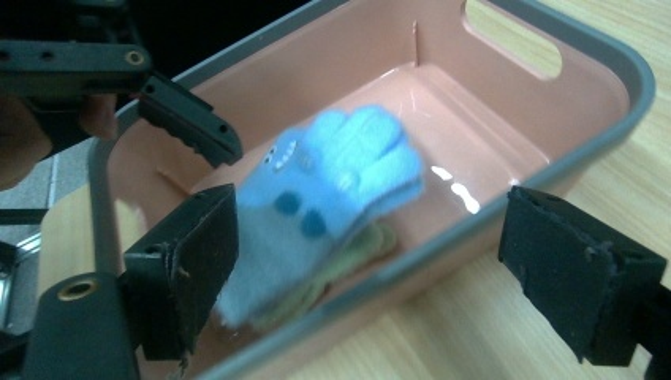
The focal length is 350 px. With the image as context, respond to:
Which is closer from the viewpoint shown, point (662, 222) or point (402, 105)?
point (662, 222)

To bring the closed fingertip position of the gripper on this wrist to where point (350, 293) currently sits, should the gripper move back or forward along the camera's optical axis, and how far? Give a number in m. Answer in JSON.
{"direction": "forward", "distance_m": 0.018}

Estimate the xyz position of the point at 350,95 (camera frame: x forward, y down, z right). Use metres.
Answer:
(0.304, -0.083, 0.014)

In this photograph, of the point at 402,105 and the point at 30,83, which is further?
the point at 402,105

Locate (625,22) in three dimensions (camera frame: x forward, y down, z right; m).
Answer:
(0.274, -0.133, 0.233)

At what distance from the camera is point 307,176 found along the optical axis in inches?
7.24

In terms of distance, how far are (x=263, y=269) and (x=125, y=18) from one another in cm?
11.7

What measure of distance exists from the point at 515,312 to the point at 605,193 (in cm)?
9.6

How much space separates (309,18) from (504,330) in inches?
9.35

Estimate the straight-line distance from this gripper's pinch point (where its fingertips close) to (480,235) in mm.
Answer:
58

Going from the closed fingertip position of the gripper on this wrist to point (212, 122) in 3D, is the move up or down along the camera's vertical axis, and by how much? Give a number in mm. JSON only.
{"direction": "up", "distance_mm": 31}

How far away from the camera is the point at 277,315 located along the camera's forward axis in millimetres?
183

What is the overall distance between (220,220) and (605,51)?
188mm

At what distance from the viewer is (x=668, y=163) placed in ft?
0.692

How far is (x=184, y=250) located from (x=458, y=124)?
241mm

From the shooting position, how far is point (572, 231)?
6.7 centimetres

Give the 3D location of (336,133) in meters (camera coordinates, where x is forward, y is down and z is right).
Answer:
(0.192, -0.031, 0.001)

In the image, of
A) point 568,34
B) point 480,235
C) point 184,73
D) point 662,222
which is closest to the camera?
point 480,235

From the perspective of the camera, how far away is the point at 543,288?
0.077 m

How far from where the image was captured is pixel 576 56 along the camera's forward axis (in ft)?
0.574

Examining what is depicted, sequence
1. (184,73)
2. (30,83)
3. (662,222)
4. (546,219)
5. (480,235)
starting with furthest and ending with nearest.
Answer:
(184,73), (662,222), (480,235), (30,83), (546,219)

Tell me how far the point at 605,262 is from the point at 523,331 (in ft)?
0.494

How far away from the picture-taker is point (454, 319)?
19.7 centimetres

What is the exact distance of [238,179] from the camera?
28.7cm

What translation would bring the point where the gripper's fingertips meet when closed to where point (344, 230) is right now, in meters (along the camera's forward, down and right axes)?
(0.057, 0.013, -0.004)

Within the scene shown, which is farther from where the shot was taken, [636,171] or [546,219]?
[636,171]

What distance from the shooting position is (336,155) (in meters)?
0.184
